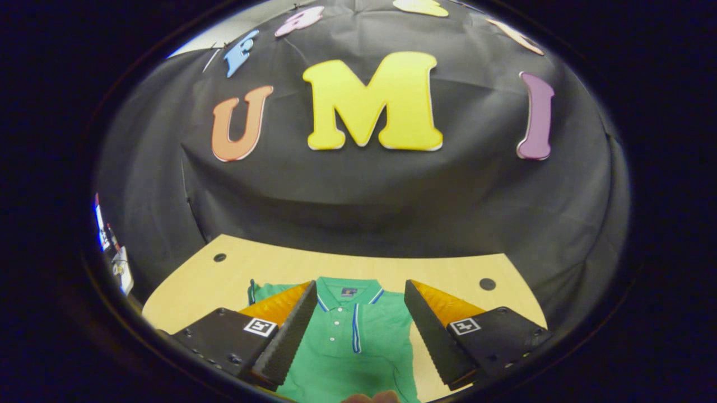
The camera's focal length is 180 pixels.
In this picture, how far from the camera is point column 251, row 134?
Roughly 46.4 cm.

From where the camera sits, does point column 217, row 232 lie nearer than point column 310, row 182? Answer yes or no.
No

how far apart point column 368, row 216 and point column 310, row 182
I'd say 19.9 cm.

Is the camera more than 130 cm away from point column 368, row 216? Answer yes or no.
No

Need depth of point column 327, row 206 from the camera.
I'd estimate 53.8 cm.

